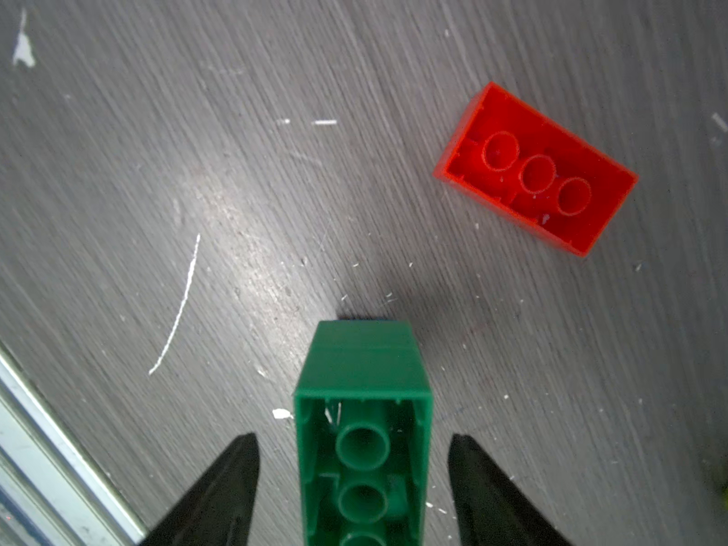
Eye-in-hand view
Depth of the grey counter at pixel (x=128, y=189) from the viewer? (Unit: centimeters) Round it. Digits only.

14

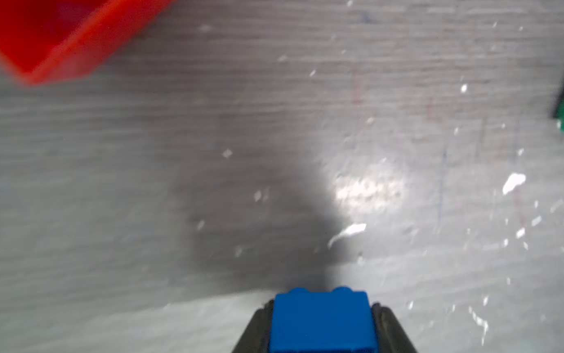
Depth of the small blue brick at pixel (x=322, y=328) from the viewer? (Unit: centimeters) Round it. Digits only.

8

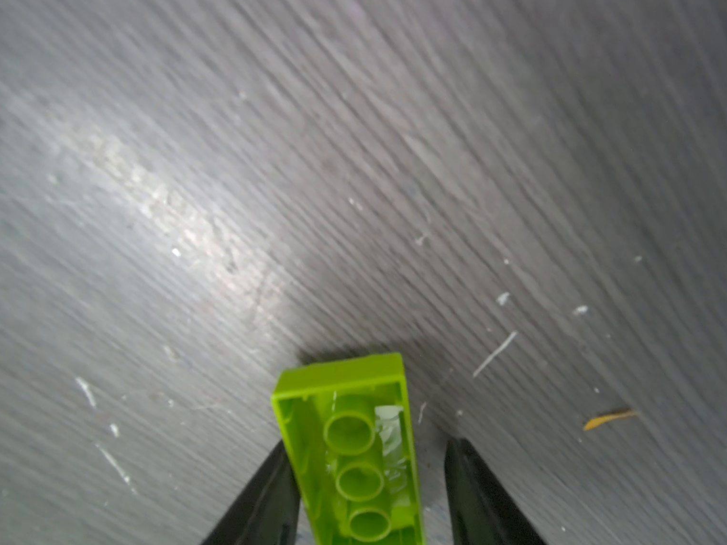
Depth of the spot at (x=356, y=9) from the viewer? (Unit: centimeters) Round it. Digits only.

6

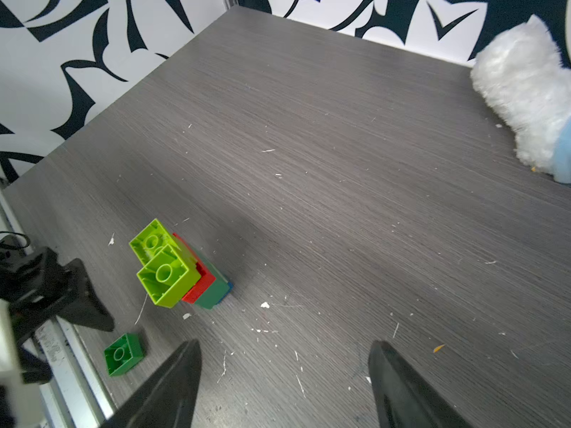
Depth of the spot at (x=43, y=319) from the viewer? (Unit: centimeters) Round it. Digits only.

21

